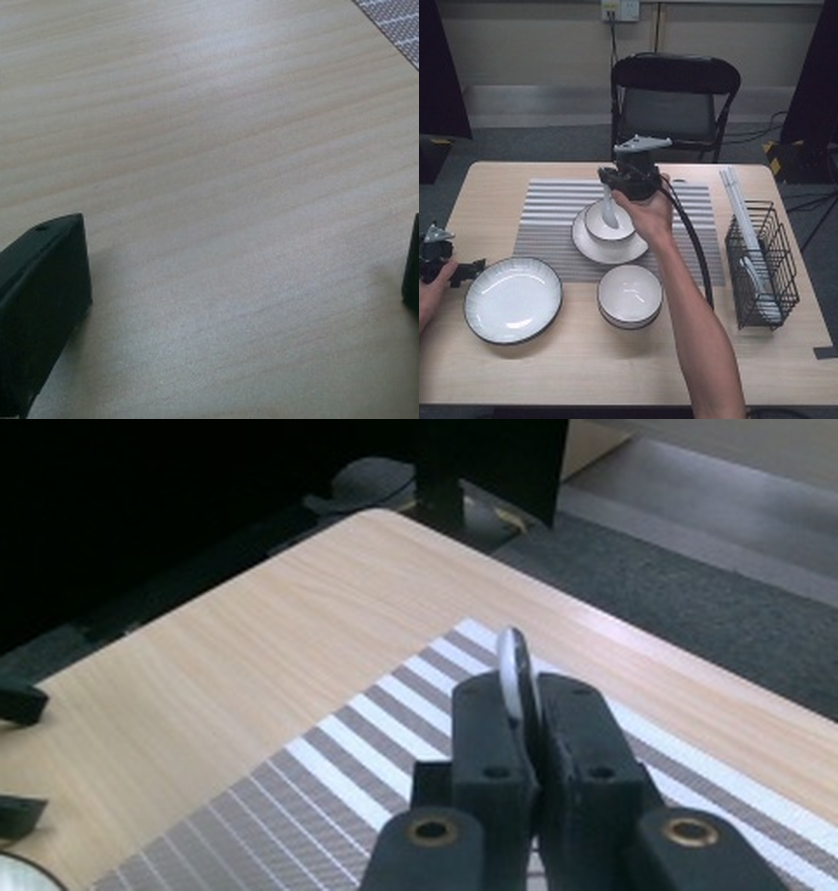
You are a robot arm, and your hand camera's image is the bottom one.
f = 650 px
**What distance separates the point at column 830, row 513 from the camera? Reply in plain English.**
Approximately 1649 mm.

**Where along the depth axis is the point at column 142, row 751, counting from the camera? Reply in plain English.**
About 379 mm.

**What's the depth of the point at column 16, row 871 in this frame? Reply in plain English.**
About 283 mm.

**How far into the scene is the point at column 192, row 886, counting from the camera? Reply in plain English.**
310 mm from the camera.

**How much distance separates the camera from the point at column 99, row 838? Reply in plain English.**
Around 337 mm.

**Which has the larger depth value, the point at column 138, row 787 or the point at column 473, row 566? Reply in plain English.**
It would be the point at column 473, row 566.

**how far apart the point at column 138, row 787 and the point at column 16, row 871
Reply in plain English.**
I get 81 mm.

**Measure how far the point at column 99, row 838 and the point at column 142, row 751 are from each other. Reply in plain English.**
~57 mm

